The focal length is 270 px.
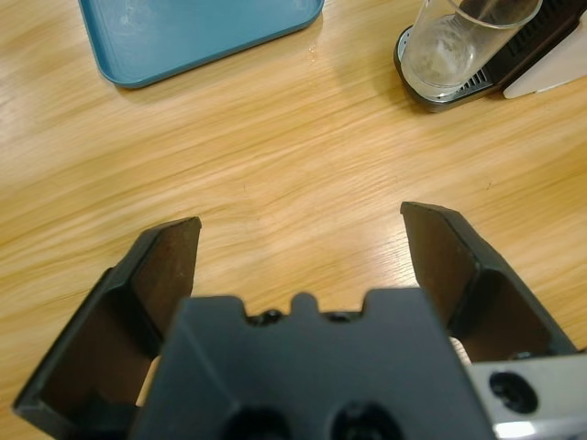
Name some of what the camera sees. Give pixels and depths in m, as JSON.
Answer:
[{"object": "black drip tray", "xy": [424, 94], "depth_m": 0.250}]

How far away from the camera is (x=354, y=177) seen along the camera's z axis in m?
0.27

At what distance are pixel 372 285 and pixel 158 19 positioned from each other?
0.35 metres

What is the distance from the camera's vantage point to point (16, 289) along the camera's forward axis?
0.839ft

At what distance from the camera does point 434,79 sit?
0.23 meters

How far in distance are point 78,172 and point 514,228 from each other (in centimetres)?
43.2

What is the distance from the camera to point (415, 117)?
0.27 meters

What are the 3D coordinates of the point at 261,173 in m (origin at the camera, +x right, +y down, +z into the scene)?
(-0.037, -0.063, 0.268)

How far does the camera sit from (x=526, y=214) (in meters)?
0.27

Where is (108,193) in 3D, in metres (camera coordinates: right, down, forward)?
(-0.186, -0.043, 0.264)

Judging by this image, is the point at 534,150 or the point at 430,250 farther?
the point at 534,150

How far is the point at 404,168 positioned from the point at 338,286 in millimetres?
133

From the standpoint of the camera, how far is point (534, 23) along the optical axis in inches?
7.58

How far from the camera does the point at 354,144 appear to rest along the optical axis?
272 mm

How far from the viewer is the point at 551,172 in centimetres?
27.1

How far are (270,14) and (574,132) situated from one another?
1.114 feet

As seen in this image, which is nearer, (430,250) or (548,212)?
(430,250)

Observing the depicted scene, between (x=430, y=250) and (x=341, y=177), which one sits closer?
(x=430, y=250)
